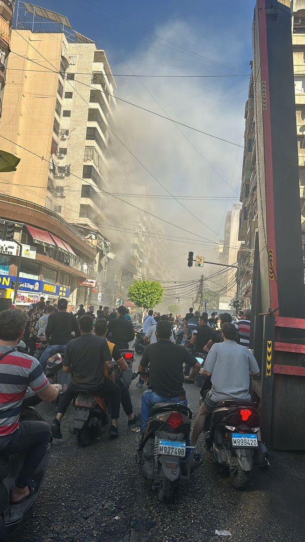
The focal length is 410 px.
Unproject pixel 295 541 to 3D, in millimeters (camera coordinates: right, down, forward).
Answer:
(1007, 1909, 2896)

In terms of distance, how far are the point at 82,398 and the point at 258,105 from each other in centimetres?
485

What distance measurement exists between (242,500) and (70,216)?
5217cm

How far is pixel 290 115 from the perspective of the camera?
5.90 meters

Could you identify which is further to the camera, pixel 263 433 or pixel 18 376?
pixel 263 433

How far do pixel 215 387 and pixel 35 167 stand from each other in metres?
44.7

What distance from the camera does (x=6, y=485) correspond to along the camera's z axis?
262 centimetres

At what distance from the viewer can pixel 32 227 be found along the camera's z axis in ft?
95.8

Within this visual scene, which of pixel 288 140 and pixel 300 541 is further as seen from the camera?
pixel 288 140

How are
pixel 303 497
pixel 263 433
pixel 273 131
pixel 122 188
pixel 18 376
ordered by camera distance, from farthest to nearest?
pixel 122 188, pixel 273 131, pixel 263 433, pixel 303 497, pixel 18 376

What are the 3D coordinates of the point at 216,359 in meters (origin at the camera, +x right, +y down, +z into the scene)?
(0.67, 0.92, 4.27)

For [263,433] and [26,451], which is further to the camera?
[263,433]

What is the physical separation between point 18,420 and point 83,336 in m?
2.14

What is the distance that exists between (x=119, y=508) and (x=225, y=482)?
1.24 meters

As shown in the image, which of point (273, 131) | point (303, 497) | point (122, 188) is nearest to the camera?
point (303, 497)

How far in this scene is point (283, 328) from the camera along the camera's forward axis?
16.7 feet

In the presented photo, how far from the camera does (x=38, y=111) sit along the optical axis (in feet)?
149

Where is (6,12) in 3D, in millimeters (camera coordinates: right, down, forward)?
(-7880, -13942, 22246)

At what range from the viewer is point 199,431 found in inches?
171

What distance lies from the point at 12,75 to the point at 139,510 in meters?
49.2

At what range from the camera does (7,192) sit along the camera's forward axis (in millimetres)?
42039

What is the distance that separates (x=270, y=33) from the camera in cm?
621

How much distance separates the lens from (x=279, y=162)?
5.70 m
